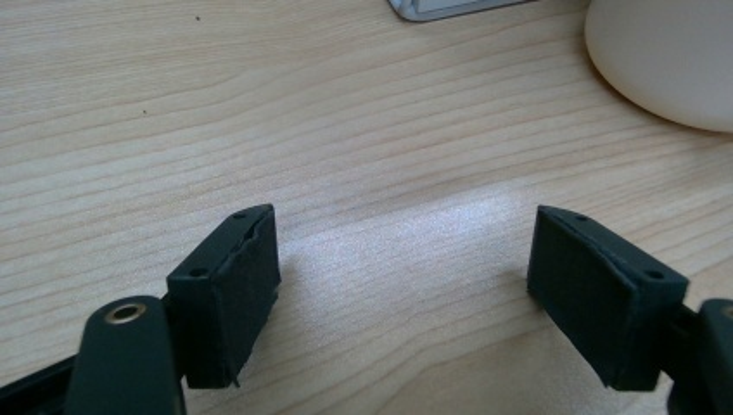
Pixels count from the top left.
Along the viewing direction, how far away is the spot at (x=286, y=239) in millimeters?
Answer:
~112 mm
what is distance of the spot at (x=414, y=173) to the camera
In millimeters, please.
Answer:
~123 mm
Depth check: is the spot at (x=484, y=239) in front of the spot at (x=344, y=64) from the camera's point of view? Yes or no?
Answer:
yes
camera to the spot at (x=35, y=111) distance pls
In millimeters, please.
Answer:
~137 mm
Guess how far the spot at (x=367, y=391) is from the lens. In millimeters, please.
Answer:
~92 mm
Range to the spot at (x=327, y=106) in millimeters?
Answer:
~138 mm
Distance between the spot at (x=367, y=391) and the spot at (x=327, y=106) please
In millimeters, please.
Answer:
~96 mm
